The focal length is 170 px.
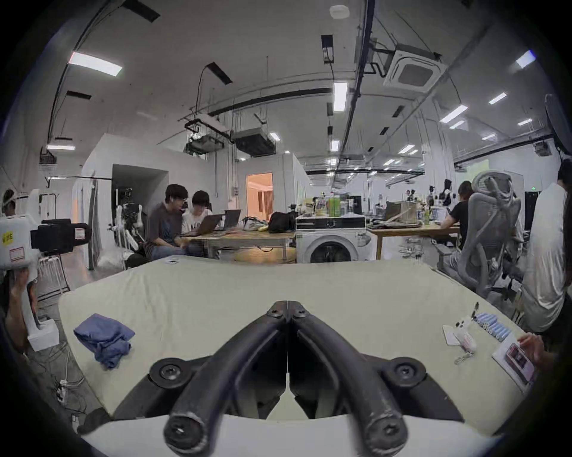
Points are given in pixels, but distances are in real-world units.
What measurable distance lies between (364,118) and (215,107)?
6.355 m

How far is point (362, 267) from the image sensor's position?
0.932m

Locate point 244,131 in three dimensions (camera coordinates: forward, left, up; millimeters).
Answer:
(4826, 1341, 3182)

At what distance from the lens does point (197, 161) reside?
530.3 cm

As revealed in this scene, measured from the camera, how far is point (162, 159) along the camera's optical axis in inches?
153.81

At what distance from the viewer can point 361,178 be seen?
7680mm

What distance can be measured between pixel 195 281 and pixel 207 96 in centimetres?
667.7

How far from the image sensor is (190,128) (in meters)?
4.248

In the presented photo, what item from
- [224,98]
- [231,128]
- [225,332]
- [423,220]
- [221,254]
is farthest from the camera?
[231,128]

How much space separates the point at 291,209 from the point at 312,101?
5.407m

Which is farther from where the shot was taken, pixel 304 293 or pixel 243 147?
pixel 243 147

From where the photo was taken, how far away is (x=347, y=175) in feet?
26.276

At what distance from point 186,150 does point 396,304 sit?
683.5 cm

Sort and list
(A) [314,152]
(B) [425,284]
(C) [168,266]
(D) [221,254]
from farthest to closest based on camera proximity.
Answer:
(A) [314,152] > (D) [221,254] > (C) [168,266] > (B) [425,284]

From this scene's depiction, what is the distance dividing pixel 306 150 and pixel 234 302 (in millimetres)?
8643

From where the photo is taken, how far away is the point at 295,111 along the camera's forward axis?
609.2cm

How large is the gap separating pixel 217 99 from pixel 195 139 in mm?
1666

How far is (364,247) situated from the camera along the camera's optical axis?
1.292 metres

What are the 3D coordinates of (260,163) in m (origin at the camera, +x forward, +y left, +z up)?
(6.283, 0.984, 2.548)

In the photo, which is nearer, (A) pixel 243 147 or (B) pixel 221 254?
(B) pixel 221 254

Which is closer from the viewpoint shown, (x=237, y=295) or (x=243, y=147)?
(x=237, y=295)

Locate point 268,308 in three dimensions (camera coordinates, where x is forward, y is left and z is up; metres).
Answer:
(0.572, 0.064, -0.292)

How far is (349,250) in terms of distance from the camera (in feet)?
4.375
